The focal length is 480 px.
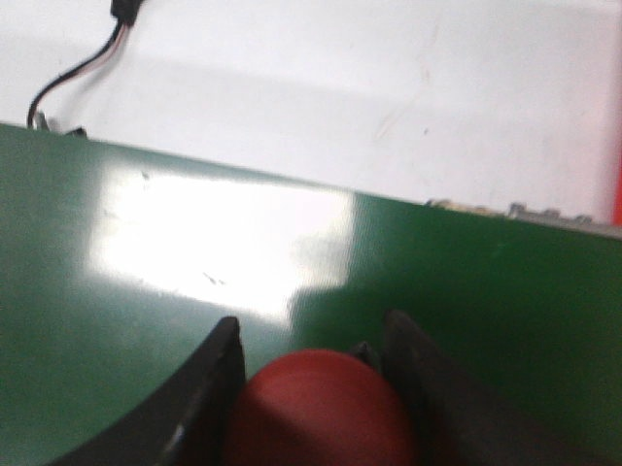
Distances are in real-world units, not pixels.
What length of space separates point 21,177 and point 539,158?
265 mm

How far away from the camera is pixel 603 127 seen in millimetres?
273

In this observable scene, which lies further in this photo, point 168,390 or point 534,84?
point 534,84

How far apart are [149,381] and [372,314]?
0.097m

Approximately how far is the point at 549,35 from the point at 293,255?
21.4 centimetres

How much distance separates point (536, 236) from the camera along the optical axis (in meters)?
0.201

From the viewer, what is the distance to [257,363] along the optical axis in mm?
200

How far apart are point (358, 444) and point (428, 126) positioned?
22.8cm

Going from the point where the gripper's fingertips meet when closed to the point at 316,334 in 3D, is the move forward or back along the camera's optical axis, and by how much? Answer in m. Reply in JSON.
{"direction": "forward", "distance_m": 0.084}

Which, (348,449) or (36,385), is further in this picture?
(36,385)

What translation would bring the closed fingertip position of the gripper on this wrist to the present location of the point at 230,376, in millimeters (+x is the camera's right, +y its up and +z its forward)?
(-18, 2, -23)

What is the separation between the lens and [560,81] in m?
0.282

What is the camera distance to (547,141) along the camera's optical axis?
0.274 metres

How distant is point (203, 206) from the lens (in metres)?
0.211

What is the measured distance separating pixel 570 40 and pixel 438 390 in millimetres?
283

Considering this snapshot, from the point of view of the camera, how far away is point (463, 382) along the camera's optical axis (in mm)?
82

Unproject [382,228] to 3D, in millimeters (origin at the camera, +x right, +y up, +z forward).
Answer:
(32, -3, 205)

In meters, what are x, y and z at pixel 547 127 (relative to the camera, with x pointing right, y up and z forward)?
(0.137, 0.054, 0.276)

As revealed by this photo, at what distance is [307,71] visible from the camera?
0.962ft

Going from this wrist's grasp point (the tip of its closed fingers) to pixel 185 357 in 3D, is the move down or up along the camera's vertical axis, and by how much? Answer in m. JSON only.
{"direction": "down", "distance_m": 0.025}

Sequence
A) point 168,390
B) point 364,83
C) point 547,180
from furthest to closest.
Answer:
point 364,83
point 547,180
point 168,390

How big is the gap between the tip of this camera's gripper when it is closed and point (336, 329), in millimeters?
86

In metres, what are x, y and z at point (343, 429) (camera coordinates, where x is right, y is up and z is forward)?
(0.006, -0.036, 0.083)

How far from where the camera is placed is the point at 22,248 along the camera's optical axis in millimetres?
212

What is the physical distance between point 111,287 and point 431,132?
0.190 m

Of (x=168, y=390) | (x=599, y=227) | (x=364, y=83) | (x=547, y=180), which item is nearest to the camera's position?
(x=168, y=390)

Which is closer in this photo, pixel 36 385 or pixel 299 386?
pixel 299 386
